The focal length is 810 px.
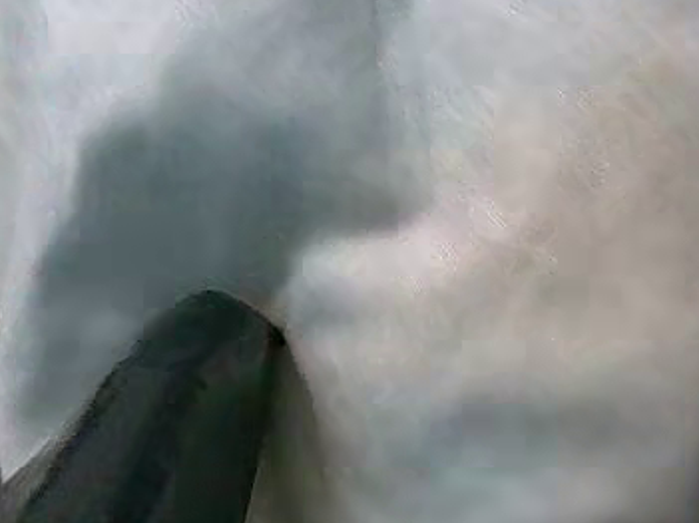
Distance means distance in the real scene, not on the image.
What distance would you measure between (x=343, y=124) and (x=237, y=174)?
0.046 ft

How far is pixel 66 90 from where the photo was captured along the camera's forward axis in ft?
0.31

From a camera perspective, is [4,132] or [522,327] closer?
[522,327]

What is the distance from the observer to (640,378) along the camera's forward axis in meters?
0.07

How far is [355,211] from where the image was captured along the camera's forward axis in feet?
0.27

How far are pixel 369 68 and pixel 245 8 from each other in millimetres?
13

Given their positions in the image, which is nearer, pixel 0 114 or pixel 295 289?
pixel 295 289

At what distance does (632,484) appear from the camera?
0.07 m

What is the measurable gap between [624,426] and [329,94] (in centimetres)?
4.1

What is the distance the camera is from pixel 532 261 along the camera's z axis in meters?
0.07

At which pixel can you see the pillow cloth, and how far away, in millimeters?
[550,229], 69 millimeters

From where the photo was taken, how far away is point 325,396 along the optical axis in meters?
0.09

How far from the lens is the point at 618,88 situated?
63mm

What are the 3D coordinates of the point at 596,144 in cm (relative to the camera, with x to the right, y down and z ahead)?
(2.0, -1.0, 6.6)

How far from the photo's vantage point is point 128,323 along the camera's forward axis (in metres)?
0.10

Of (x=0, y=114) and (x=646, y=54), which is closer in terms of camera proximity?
(x=646, y=54)

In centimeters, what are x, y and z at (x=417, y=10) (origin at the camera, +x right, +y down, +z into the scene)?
(0.6, -2.3, 7.4)
